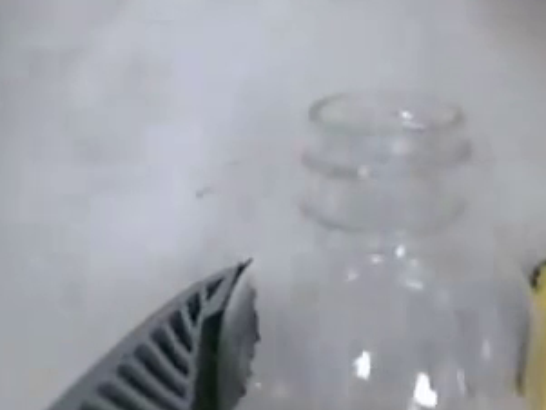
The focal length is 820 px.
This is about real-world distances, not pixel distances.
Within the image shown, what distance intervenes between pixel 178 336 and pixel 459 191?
49mm

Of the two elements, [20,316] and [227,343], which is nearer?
[227,343]

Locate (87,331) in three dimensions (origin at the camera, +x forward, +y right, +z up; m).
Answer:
(0.167, -0.036, -0.025)

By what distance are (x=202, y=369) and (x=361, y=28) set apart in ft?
0.188

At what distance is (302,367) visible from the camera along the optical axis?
126 mm

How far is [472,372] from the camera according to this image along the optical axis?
11.6cm

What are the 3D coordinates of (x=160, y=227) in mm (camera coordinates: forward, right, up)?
(153, -20, -4)

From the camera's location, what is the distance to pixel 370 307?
12.5 cm

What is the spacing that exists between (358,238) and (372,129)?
1.8cm

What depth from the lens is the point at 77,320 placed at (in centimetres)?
16.6

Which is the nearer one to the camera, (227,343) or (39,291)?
(227,343)

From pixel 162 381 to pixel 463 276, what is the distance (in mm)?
47

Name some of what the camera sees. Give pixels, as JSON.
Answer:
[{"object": "clear bottle", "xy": [383, 185]}]

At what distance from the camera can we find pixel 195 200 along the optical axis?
0.148 meters

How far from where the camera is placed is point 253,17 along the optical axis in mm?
132

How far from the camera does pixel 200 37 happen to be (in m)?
0.136

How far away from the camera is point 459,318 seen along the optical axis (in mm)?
120
